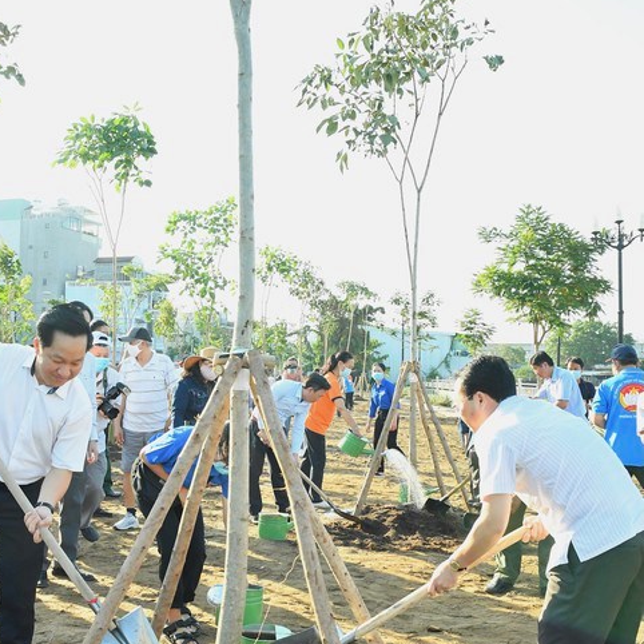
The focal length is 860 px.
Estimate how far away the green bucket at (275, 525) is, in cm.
787.5
